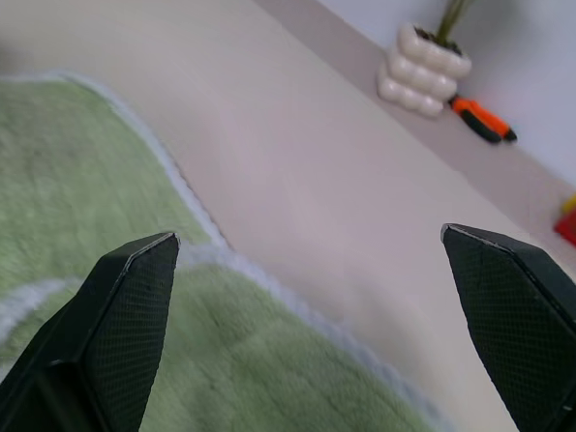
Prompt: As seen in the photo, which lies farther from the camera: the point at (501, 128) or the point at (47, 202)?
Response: point at (501, 128)

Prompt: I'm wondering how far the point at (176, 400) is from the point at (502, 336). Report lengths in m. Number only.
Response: 0.120

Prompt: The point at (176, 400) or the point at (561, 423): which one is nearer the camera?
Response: point at (561, 423)

